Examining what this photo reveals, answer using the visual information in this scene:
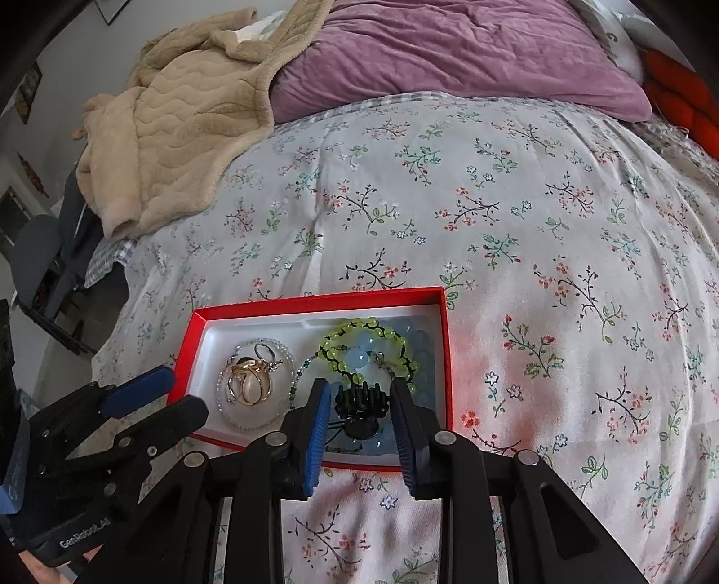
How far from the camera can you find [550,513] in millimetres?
47

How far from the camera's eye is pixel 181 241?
36.2 centimetres

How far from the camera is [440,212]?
0.767ft

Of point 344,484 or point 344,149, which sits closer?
point 344,484

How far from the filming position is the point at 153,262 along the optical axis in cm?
41.2

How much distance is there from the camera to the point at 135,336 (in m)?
0.32

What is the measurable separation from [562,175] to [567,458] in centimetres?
25.7

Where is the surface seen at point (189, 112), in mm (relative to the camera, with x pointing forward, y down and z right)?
(393, -442, -373)

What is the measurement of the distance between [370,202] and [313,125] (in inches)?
8.60

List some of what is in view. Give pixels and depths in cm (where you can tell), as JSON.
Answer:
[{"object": "white liner", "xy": [299, 327], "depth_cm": 17.5}, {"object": "black spiky hair clip", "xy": [362, 402], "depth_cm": 12.0}, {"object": "green bead bracelet", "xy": [369, 335]}, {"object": "beige blanket", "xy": [180, 126], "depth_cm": 39.5}, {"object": "purple pillow", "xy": [450, 50]}, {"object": "chair", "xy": [41, 265]}]

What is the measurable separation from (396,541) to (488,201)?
27.7 cm

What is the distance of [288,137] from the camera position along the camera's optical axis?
1.126ft

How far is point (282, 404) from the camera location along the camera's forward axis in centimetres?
15.3

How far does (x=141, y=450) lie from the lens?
3.25 inches

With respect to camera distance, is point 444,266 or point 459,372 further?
point 444,266

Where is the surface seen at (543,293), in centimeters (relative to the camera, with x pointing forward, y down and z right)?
(17.1, -1.7, 13.3)

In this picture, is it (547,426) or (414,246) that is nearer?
(547,426)

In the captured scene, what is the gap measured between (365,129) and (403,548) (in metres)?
0.41
